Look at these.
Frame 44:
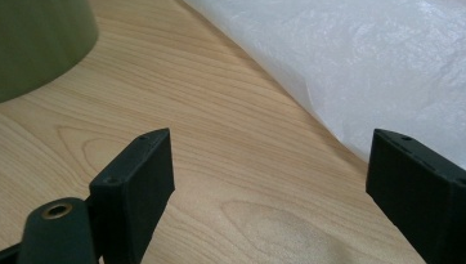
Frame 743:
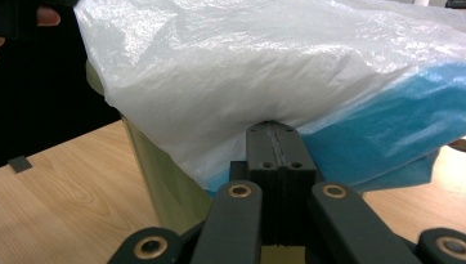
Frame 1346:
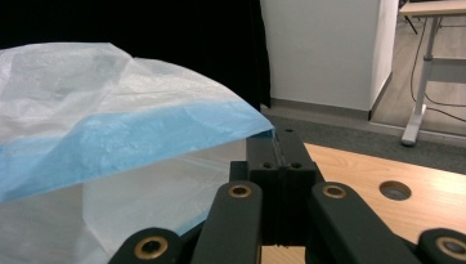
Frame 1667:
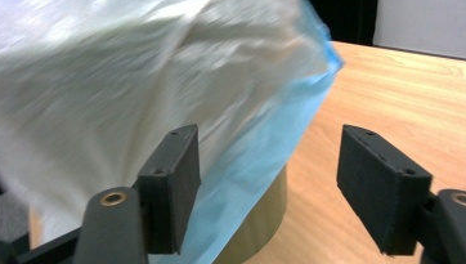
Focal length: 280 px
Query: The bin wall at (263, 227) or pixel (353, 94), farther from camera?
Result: Pixel (353, 94).
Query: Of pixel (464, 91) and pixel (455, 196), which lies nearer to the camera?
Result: Pixel (455, 196).
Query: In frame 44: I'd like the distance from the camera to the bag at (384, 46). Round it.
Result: 21 centimetres.
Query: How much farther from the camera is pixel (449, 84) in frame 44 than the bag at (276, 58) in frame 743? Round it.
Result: 8 centimetres.
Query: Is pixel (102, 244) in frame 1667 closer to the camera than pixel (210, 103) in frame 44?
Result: Yep.
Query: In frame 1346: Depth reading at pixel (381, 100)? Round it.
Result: 203 centimetres.
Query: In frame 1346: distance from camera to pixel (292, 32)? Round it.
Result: 184 centimetres.
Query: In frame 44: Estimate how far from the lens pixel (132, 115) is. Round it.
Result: 19 centimetres.
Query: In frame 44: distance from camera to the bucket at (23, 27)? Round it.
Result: 20 centimetres.
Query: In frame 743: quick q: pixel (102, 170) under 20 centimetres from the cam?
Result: Nope.
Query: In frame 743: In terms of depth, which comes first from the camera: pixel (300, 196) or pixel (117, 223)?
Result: Pixel (300, 196).
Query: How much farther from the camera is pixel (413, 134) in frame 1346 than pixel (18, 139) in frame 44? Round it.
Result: 136 centimetres.
